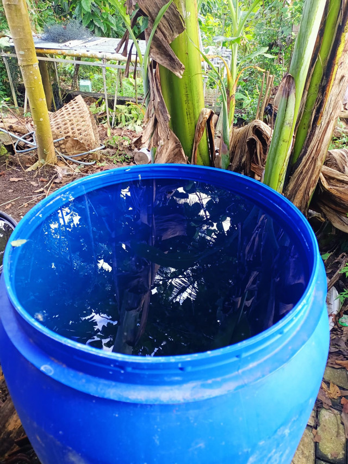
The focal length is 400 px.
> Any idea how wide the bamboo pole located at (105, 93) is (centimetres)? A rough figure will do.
3cm
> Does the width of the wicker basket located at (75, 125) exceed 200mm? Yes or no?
yes
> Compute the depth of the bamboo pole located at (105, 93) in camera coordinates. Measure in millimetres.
The depth is 4217mm.
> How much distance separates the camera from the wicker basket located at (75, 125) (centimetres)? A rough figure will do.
354cm from the camera.
